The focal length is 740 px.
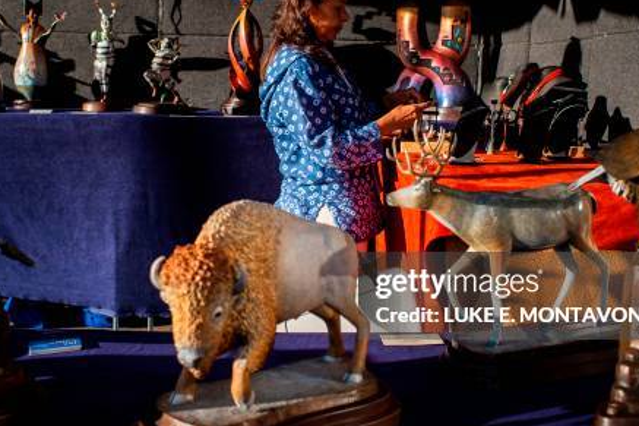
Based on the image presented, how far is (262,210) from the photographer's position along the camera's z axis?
1.03m

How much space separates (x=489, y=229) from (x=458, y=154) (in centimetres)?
130

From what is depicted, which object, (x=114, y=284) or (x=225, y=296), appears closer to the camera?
(x=225, y=296)

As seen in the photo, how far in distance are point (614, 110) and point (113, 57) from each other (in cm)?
222

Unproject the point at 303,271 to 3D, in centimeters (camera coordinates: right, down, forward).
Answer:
(-2, 8, 104)

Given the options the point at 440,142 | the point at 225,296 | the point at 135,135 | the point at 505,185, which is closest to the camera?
the point at 225,296

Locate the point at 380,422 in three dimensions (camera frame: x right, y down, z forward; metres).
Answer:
(0.09, 0.29, 1.05)

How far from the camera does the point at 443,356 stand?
4.44 feet

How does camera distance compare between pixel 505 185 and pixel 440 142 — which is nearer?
pixel 440 142

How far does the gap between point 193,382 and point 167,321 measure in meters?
2.13

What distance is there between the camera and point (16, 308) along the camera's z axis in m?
3.08

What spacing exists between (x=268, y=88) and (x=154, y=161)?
3.70 ft

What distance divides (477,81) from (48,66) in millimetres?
2326

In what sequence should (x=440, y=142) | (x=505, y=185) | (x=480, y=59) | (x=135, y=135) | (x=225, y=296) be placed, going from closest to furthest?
(x=225, y=296) → (x=440, y=142) → (x=505, y=185) → (x=135, y=135) → (x=480, y=59)

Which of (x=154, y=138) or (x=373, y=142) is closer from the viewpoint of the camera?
(x=373, y=142)

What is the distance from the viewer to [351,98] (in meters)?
1.76

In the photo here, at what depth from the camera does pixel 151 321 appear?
294 cm

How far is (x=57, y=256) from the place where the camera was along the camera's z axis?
2.90m

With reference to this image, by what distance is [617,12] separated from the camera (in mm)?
2967

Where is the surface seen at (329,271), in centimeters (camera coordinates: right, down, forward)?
(1, 8, 107)

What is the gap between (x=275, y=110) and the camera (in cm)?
175

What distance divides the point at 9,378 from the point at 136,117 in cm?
174

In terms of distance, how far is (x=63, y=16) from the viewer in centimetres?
371
